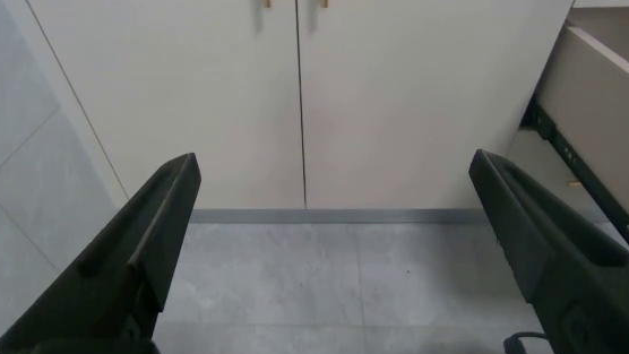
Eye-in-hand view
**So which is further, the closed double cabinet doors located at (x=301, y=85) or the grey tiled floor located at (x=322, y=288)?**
the grey tiled floor

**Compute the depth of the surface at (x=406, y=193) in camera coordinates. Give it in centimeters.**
83.0 centimeters

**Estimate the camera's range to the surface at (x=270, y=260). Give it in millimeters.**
903 millimeters

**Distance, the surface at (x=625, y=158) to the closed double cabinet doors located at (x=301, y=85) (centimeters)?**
48.0 centimeters

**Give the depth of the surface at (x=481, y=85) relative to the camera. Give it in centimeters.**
63.7 centimeters

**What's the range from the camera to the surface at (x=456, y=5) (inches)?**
21.4 inches

